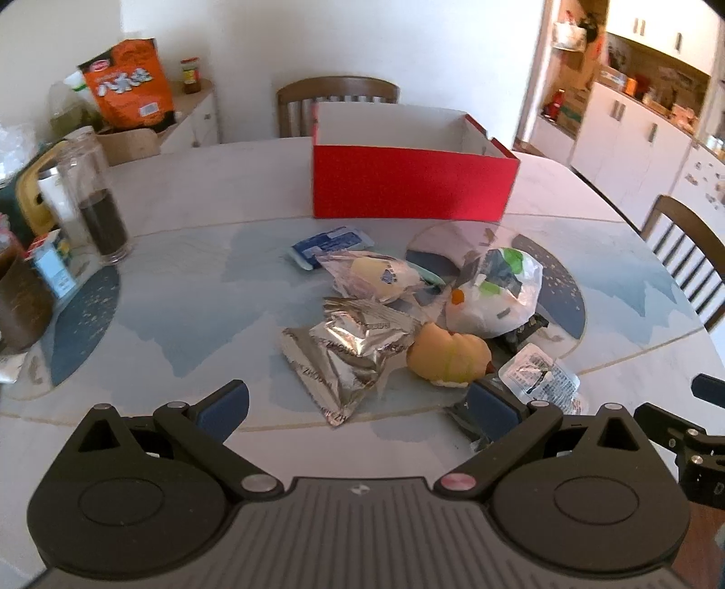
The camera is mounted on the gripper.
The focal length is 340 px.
[request] Tell me the distance between the camera and the blue packet seen at [331, 243].
Options: 393 mm | 1364 mm | 2543 mm | 732 mm
[reply] 393 mm
[request] Could you estimate how far the yellow plush toy seen at [449, 354] is from the camera?
Options: 480 mm | 262 mm
[reply] 262 mm
[request] Is the distance from the camera to the orange snack bag seen at [127, 86] smaller than the distance from the camera to the white plastic bag seen at [499, 290]?
Options: Yes | No
[reply] No
[request] depth check: the wrapped bun seen at [372, 277] vs the open red box seen at [413, 186], which is farther
Options: the wrapped bun | the open red box
[reply] the open red box
[request] Estimate, in the real 3D scene, the distance from the yellow plush toy seen at [449, 354] to the orange snack bag seen at [127, 86].
Options: 473 mm | 806 mm
[reply] 806 mm
